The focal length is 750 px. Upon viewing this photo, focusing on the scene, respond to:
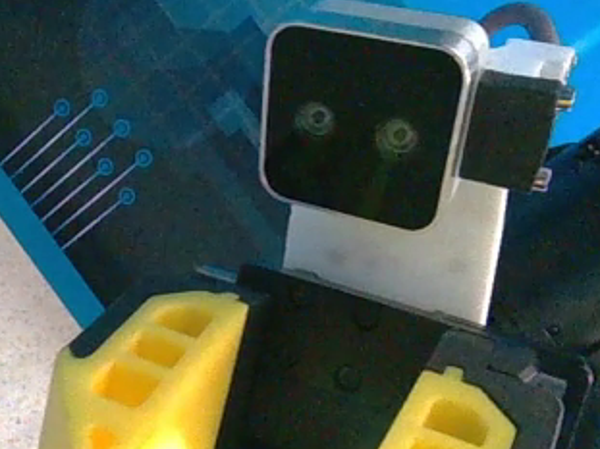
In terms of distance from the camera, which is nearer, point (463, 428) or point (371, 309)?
point (463, 428)

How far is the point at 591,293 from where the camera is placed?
22.6 centimetres

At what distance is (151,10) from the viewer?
2.299ft

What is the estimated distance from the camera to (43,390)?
0.606 m

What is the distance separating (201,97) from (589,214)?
20.64 inches

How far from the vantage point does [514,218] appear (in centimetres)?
23.9

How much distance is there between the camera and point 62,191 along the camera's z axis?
2.476 feet

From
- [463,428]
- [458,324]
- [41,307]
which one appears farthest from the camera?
[41,307]

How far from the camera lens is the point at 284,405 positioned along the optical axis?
0.589 ft

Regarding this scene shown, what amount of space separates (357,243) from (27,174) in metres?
0.653

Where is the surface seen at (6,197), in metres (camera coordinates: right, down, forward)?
(-0.300, -0.028, 0.743)

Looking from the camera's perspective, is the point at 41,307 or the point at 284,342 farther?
the point at 41,307

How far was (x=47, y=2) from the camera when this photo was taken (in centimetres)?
72.1

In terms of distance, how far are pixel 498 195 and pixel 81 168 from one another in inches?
25.20

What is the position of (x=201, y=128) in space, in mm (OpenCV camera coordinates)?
(-94, -91, 712)

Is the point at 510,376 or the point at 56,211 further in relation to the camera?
the point at 56,211

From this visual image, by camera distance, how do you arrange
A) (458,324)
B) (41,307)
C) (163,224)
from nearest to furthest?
1. (458,324)
2. (41,307)
3. (163,224)

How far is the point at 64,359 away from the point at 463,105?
0.302 feet

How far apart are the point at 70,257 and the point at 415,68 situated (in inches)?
26.41

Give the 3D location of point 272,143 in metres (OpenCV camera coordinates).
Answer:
(-0.006, -0.018, 0.173)

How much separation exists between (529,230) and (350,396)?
90mm

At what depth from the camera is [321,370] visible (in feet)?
0.577

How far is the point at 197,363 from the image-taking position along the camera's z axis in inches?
5.62
